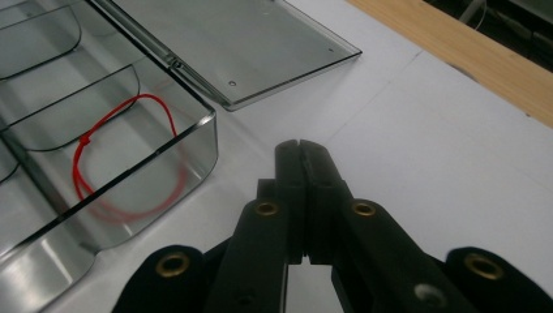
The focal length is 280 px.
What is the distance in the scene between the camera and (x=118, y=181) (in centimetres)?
8.5

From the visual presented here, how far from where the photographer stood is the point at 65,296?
107mm

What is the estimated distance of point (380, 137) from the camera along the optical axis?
0.531 ft

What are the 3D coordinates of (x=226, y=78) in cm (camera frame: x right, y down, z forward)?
(-3.0, -4.7, 17.1)

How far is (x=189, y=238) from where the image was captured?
123 millimetres

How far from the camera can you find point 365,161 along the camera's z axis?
15.3 cm

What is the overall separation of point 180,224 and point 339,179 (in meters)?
0.077

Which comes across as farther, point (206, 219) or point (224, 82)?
point (224, 82)

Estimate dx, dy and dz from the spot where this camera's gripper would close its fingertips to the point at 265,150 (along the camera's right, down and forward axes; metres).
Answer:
(-0.014, -0.010, 0.037)

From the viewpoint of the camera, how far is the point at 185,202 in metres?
0.130

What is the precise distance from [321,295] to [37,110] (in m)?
0.166

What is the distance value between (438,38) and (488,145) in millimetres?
126

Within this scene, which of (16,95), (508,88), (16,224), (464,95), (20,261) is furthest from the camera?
(508,88)

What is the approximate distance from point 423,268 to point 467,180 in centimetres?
12.7

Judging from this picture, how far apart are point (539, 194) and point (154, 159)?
0.195 metres

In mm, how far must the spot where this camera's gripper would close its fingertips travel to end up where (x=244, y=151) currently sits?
44

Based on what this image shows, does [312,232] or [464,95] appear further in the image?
[464,95]

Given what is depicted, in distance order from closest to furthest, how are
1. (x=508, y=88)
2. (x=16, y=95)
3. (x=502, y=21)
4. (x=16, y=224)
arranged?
1. (x=16, y=224)
2. (x=16, y=95)
3. (x=508, y=88)
4. (x=502, y=21)

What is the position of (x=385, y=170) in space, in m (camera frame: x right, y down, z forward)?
(0.059, 0.007, 0.152)

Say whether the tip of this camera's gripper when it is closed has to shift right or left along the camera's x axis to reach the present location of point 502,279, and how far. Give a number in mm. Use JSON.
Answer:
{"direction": "right", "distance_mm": 33}

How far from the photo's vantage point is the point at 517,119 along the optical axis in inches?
7.11

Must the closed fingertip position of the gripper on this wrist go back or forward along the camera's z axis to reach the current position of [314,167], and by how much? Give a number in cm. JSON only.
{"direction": "back", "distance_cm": 2.3}

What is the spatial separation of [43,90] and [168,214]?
4.00 inches

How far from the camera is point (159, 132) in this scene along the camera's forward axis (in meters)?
0.144

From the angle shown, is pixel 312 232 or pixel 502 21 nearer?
pixel 312 232

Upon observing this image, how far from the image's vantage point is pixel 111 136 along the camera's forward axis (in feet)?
0.463

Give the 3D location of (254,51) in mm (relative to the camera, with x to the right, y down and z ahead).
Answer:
(-14, -69, 186)
